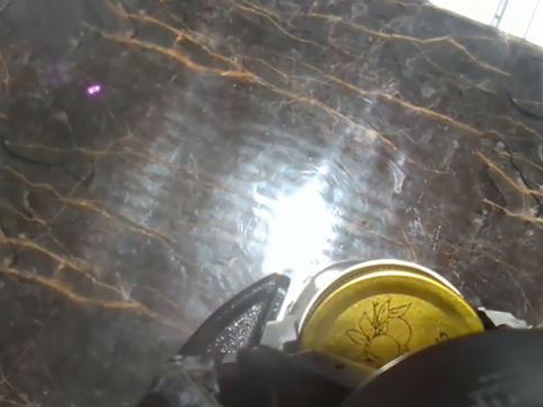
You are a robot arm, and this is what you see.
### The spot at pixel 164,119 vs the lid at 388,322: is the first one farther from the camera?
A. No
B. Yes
B. Yes

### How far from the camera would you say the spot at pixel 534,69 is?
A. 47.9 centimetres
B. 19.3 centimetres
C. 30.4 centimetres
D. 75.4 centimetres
C. 30.4 centimetres

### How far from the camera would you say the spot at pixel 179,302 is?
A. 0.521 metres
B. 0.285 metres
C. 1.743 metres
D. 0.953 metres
B. 0.285 metres

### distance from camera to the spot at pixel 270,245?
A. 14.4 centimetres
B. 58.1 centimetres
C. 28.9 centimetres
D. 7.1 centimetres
C. 28.9 centimetres

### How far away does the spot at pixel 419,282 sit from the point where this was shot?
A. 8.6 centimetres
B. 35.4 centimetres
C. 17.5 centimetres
C. 17.5 centimetres

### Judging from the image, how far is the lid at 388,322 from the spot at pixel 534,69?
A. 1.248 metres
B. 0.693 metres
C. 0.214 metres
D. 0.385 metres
C. 0.214 metres

